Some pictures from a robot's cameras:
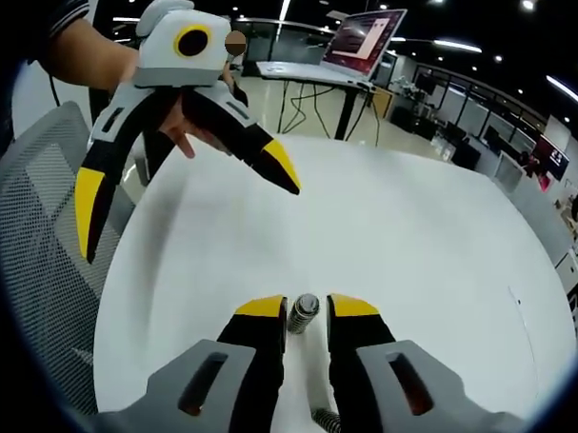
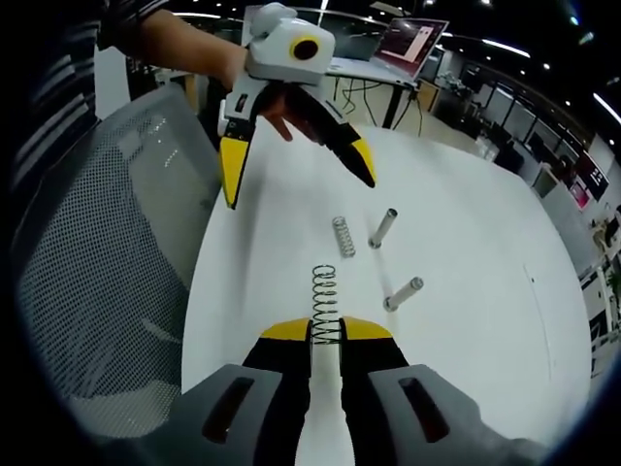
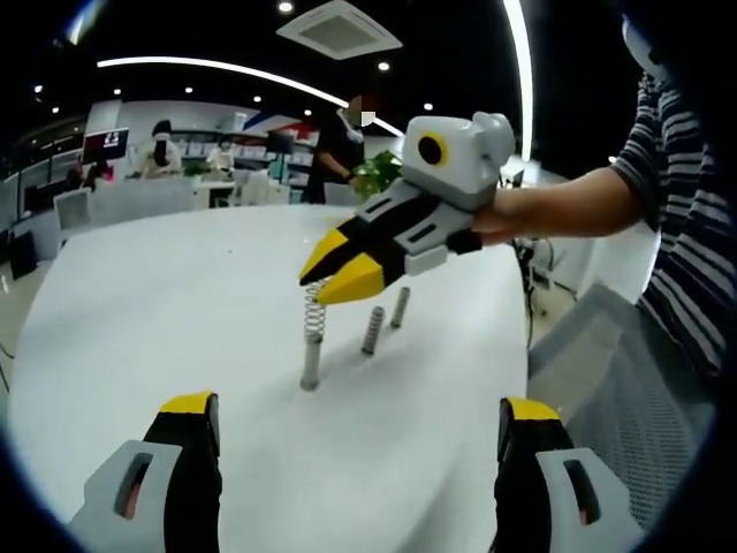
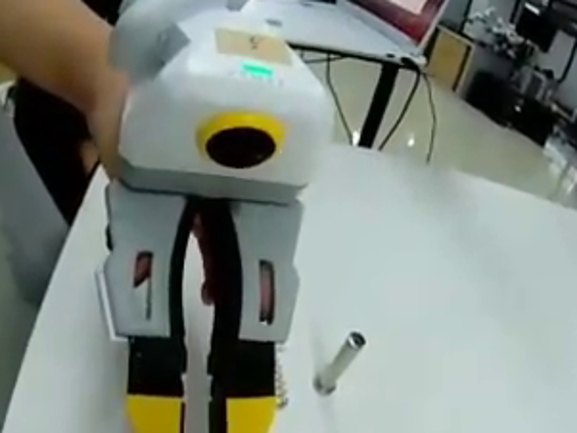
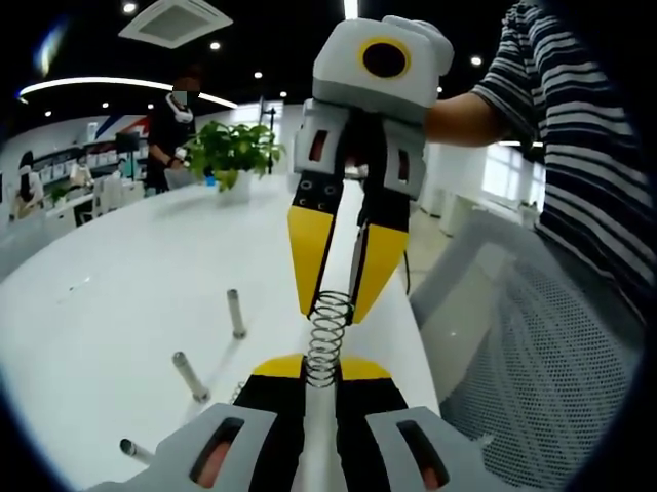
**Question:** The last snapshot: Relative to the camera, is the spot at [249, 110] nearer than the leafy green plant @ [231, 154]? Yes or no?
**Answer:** no

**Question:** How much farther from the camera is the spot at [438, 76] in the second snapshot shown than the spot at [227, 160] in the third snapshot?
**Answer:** 50.8 centimetres

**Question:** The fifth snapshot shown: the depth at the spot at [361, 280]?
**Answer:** 9.5 centimetres

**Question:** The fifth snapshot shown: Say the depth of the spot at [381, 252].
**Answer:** 9.7 centimetres

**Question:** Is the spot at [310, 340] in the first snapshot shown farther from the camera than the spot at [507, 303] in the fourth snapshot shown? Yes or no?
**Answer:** no

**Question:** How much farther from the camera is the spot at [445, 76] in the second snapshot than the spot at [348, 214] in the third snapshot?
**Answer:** 186.5 centimetres

